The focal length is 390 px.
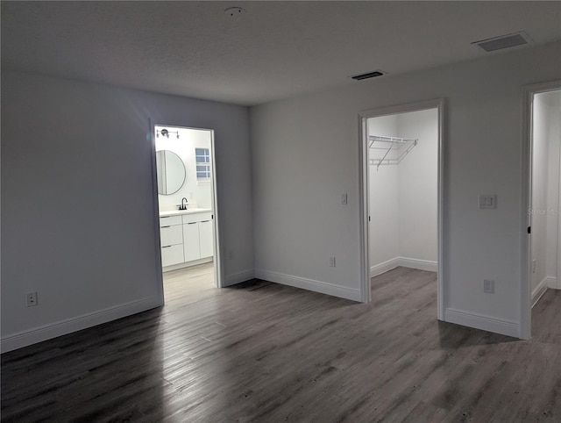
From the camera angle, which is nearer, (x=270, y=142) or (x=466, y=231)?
(x=466, y=231)

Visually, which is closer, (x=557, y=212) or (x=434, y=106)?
(x=434, y=106)

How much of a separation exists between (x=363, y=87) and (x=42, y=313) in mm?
3729

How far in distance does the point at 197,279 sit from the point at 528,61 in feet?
14.6

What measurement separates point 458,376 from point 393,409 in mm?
658

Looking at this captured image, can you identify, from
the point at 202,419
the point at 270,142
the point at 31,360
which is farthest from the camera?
the point at 270,142

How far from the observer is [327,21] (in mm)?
2371

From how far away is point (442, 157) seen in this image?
11.6 feet

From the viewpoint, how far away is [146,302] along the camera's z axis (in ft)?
13.9

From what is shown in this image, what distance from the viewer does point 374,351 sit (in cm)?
312

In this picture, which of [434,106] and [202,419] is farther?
[434,106]

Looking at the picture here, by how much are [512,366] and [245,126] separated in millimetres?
3923

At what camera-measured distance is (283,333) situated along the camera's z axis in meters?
3.52

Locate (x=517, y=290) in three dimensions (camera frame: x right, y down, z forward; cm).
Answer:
(196, 65, 326)

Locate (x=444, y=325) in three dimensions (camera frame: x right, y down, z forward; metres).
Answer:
(1.50, 1.04, 3.59)

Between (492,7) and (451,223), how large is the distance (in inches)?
73.0

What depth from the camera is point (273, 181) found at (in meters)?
5.09

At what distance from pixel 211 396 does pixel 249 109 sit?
3.71 metres

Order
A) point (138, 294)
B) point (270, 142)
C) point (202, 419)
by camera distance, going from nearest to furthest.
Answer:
point (202, 419), point (138, 294), point (270, 142)

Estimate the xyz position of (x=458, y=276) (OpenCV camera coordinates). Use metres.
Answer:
(1.62, 0.58, 3.56)

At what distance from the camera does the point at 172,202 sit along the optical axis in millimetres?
6484

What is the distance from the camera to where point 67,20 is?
224 centimetres

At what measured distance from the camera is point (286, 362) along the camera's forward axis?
9.82ft
